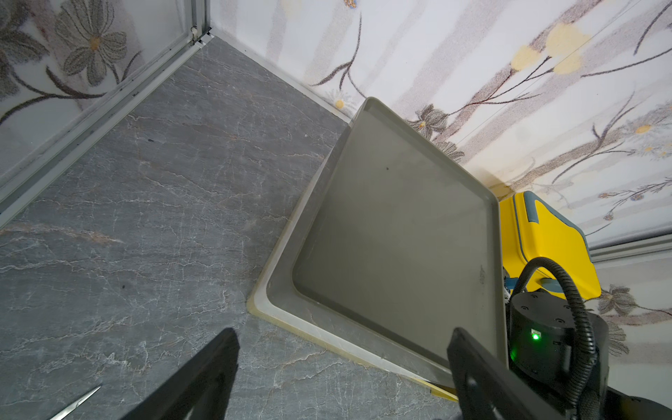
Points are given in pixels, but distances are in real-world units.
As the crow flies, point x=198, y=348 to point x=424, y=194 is 30.1cm.
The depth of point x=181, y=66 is 39.5cm.
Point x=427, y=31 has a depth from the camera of 41.2cm.
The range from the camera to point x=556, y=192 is 62.5cm.
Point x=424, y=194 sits 23.3cm from the camera.
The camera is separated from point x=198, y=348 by 27.2cm.
